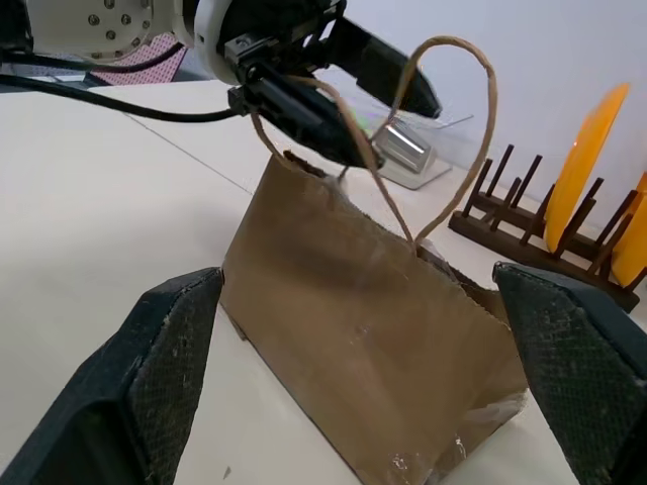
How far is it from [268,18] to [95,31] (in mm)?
96

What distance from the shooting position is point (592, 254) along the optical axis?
1.630ft

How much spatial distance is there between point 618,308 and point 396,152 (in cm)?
56.6

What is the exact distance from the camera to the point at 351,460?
214 mm

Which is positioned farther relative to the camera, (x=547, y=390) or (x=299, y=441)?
(x=299, y=441)

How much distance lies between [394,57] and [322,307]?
0.14 meters

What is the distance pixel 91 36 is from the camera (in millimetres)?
208

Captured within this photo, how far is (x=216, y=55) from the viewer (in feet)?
0.64

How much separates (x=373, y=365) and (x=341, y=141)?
0.11m

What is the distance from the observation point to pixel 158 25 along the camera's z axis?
0.22 m

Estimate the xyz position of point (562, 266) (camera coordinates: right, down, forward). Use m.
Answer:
(0.269, 0.027, 0.436)

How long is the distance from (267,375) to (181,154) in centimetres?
34.3

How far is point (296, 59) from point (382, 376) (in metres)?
0.17

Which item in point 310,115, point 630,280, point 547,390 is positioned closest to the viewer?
point 547,390

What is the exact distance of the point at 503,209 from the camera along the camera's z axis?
50.6cm

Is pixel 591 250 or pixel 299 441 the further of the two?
pixel 591 250

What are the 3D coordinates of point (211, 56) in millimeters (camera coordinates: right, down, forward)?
(-52, -92, 195)

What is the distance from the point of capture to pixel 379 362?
0.20m

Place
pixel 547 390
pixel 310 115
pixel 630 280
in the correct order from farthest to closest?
pixel 630 280
pixel 310 115
pixel 547 390

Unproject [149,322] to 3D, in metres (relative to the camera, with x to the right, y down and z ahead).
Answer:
(-0.029, 0.014, 0.069)

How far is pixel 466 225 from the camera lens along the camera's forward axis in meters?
0.48

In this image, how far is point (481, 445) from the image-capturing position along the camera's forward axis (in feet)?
0.78
